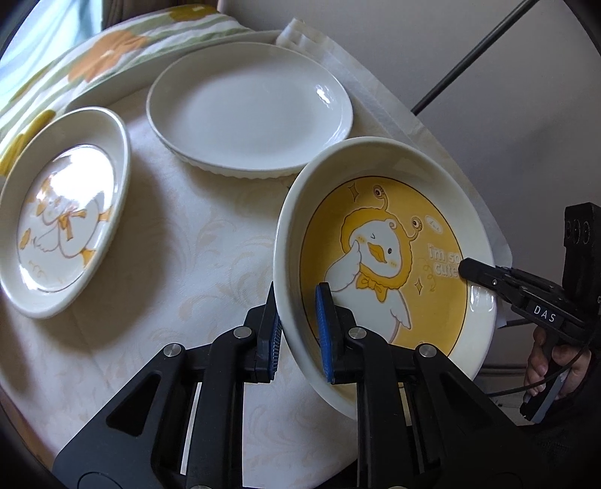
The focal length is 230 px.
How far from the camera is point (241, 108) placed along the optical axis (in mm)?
181

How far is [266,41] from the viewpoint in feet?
0.645

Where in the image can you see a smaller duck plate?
(64, 230)

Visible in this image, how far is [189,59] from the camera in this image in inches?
6.37

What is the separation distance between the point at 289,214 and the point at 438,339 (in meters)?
0.142

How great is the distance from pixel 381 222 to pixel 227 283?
11.0 centimetres

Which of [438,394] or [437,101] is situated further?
[437,101]

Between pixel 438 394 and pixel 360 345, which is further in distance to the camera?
pixel 360 345

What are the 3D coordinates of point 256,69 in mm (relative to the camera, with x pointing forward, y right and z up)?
(201, -47, 175)

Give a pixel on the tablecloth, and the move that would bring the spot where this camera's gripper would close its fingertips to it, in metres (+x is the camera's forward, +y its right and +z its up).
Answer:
[180, 233], offset (0.003, -0.076, 0.034)

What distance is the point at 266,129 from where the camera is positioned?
181mm

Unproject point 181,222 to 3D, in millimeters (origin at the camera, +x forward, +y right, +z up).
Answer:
(136, -77, 6)

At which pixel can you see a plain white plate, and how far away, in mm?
(250, 109), 183 mm

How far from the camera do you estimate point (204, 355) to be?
0.069 m

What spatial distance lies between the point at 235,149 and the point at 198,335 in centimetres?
13.4

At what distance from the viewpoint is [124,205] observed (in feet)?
0.411

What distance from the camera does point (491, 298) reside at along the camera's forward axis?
0.141m

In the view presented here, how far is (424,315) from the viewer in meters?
0.143

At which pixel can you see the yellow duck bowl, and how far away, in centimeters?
(383, 263), 14.5 centimeters

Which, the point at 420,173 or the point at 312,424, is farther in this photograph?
the point at 420,173

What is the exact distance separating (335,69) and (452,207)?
0.168 metres
